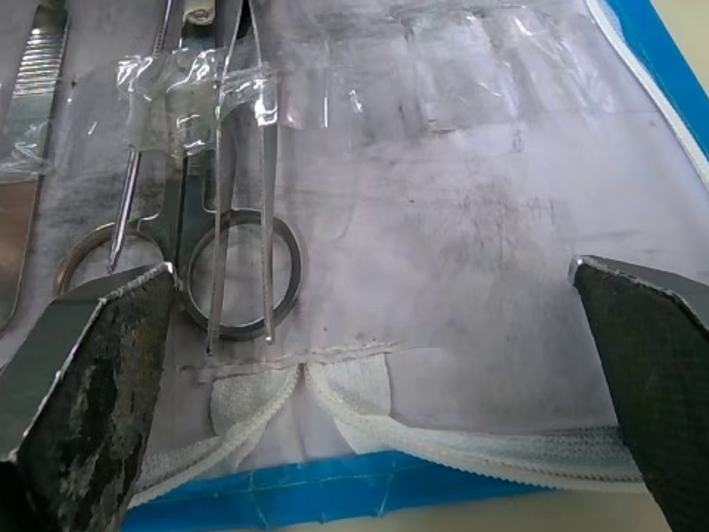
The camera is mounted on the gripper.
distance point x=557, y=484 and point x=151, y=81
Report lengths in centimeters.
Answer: 11.5 centimeters
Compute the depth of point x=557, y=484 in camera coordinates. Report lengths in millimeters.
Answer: 85 millimeters
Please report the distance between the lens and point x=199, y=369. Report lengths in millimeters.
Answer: 98 millimeters
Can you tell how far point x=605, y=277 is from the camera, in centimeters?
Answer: 9.5 centimeters
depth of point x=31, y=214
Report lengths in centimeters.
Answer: 11.4 centimeters
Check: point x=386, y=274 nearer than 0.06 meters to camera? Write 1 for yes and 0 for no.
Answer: 0
